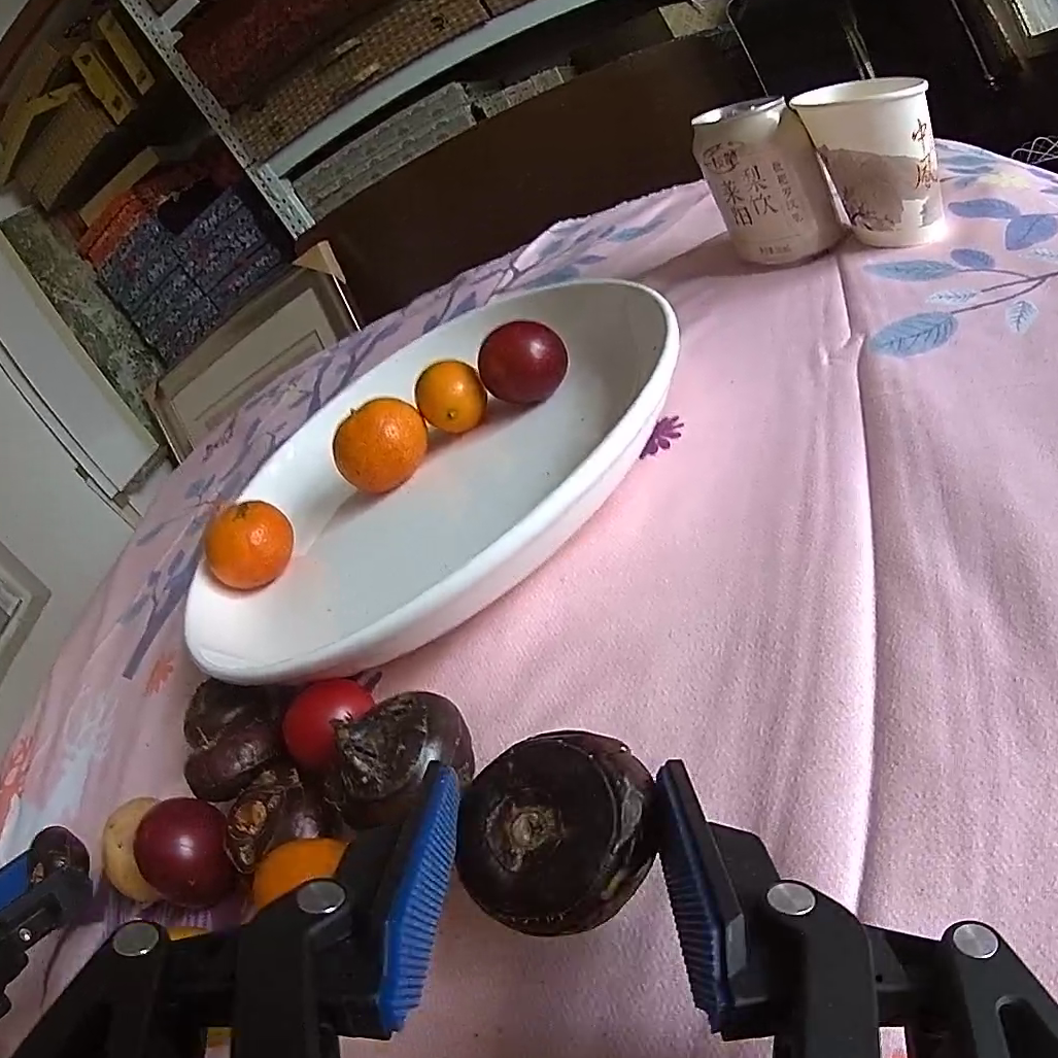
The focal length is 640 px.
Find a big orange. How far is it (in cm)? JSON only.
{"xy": [379, 444], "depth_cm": 27.2}
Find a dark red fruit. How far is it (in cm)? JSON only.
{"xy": [522, 355], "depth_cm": 26.2}
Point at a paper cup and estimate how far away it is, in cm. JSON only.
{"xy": [872, 128], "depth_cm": 19.7}
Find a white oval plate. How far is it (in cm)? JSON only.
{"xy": [385, 574], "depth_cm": 24.9}
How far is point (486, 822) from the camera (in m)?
0.118
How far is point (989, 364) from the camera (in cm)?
16.7
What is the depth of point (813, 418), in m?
0.198
